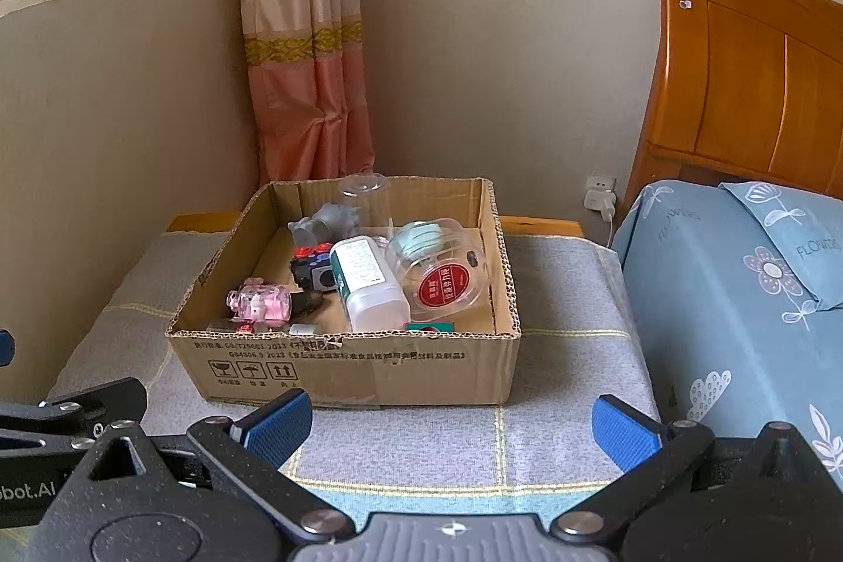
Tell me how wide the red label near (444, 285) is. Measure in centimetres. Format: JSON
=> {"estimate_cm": 4.5}
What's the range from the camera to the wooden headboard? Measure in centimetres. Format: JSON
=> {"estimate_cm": 77.2}
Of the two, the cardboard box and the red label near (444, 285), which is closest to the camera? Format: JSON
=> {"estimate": "cardboard box"}
